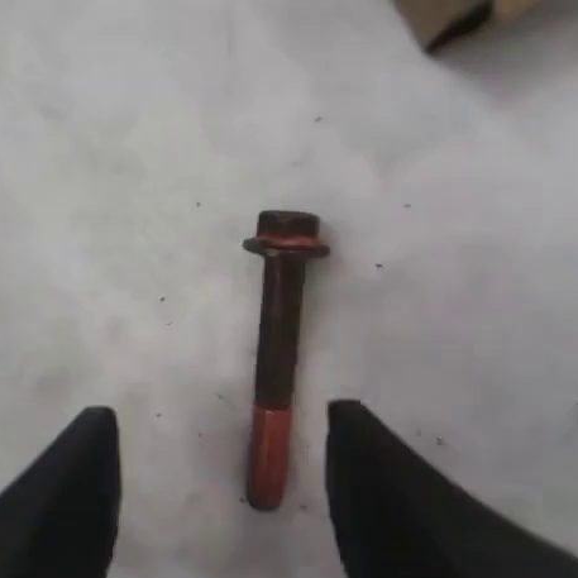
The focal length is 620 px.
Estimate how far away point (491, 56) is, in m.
0.154
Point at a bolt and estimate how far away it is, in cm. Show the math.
Location: (280, 361)
Edges: (286, 211), (288, 482)
Span in pixels = √((288 - 286)² + (482 - 211)²) = 271 px
Actual span ≈ 7.1 cm
Distance from the camera = focal length · actual span / span in pixels = 620 · 7.1 / 271 = 16.2 cm
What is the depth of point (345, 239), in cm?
15.8
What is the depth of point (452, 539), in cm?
7.1
